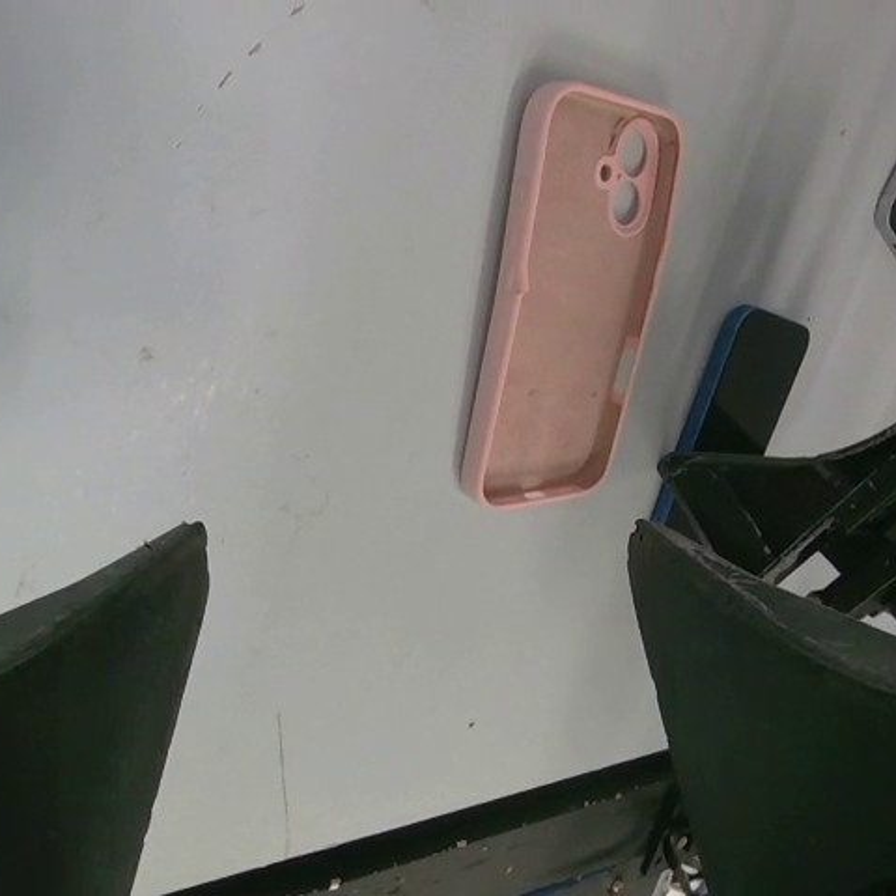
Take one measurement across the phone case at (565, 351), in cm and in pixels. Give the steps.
Actual size ≈ 15.2 cm
Edge pixels: (539, 503), (610, 95)
Apparent size = √((610 − 539)² + (503 − 95)²) = 414 px
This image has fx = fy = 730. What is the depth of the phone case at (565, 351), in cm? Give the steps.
Distance = focal length × actual size ÷ apparent size = 730 × 15.2 ÷ 414 = 26.8 cm
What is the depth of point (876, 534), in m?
0.27
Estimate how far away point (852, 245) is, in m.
0.39
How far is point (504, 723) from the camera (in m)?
0.35
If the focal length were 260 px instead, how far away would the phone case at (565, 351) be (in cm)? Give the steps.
Distance = focal length × actual size ÷ apparent size = 260 × 15.2 ÷ 414 = 9.5 cm
